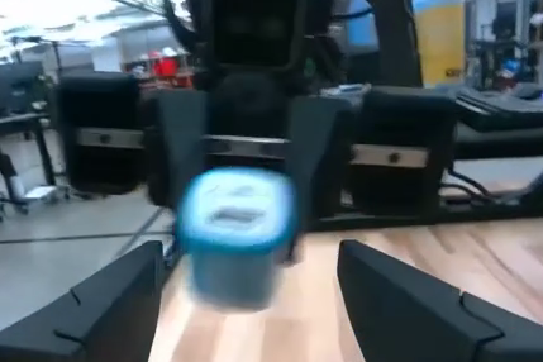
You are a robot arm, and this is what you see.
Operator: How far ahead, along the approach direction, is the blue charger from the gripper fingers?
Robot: 8 millimeters.
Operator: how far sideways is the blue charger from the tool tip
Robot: Left: 5 millimeters.
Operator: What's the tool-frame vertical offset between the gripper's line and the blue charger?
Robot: Up: 7 millimeters.
